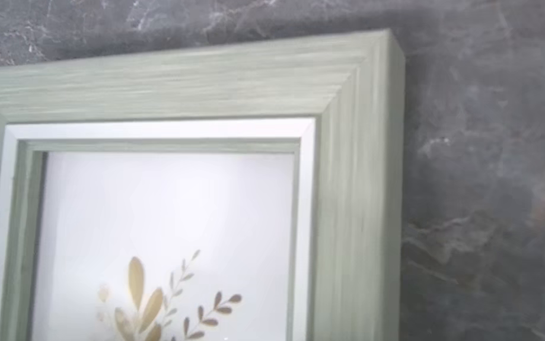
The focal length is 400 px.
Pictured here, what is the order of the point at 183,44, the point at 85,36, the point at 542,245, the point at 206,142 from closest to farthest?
1. the point at 542,245
2. the point at 206,142
3. the point at 183,44
4. the point at 85,36

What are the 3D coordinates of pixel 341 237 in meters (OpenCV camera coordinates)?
(0.016, 0.014, 0.089)

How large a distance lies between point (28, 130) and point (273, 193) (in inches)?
3.39

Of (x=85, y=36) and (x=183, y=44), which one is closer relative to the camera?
(x=183, y=44)

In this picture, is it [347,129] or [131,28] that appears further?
[131,28]

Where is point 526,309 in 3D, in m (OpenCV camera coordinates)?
(0.057, 0.029, 0.082)

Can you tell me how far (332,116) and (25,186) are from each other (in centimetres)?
10.9

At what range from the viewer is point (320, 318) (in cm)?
8.9

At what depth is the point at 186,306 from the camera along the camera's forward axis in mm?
121

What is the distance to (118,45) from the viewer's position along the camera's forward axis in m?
0.15

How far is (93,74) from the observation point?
132 millimetres

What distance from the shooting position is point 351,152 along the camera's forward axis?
0.09 m

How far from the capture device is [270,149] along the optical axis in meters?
0.11

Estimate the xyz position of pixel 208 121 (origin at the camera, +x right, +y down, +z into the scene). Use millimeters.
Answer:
(-16, -12, 111)

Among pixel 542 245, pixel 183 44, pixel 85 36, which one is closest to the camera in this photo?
pixel 542 245

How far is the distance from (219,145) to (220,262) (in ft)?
0.10

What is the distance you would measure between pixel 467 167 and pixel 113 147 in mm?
105

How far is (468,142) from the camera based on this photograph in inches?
3.53

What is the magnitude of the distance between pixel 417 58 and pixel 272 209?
0.05 metres

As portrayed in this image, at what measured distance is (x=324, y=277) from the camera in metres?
0.09

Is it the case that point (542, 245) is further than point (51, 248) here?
No

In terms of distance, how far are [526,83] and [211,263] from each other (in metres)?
0.09

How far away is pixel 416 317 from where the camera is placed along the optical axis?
94mm
